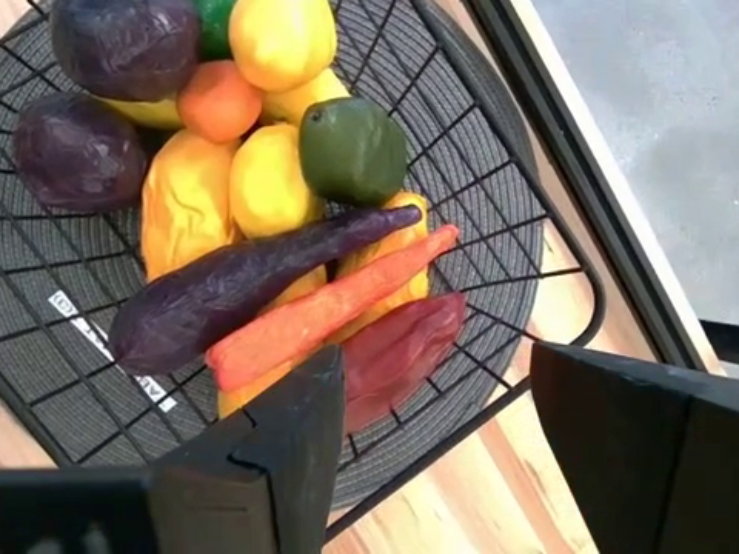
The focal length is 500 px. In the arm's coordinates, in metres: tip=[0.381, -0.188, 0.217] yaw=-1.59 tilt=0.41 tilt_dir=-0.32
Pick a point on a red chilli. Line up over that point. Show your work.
Red chilli: pixel (408, 347)
Going straight down, the gripper lands at: (375, 321)
Offset right in the image ≈ 0.016 m
Offset up in the image ≈ -0.013 m
Image right, in the arm's axes = (cos(yaw), sin(yaw)) = (cos(-1.59), sin(-1.59)) = (-0.019, -1.000)
Image up, in the arm's axes = (-sin(yaw), cos(yaw)) = (1.000, -0.019)
Move = offset right × image right + offset up × image up = 0.016 × (-0.019, -1.000) + (-0.013) × (1.000, -0.019) = (-0.013, -0.016) m
New position = tip + move = (0.381, -0.188) + (-0.013, -0.016) = (0.368, -0.204) m
Distance to move = √((-0.013)² + (-0.016)²) = 0.021 m
Already lined up (within 0.02 m)? 0.021 ≥ 0.02, so no
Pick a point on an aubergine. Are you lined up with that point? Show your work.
Aubergine: pixel (247, 277)
Going straight down, the gripper lands at: (375, 321)
Offset right in the image ≈ -0.063 m
Offset up in the image ≈ 0.023 m
Image right, in the arm's axes = (cos(yaw), sin(yaw)) = (cos(-1.59), sin(-1.59)) = (-0.019, -1.000)
Image up, in the arm's axes = (-sin(yaw), cos(yaw)) = (1.000, -0.019)
Move = offset right × image right + offset up × image up = -0.063 × (-0.019, -1.000) + 0.023 × (1.000, -0.019) = (0.024, 0.063) m
New position = tip + move = (0.381, -0.188) + (0.024, 0.063) = (0.405, -0.125) m
Distance to move = √(0.024² + 0.063²) = 0.067 m
Lined up (within 0.02 m)? 0.067 ≥ 0.02, so no
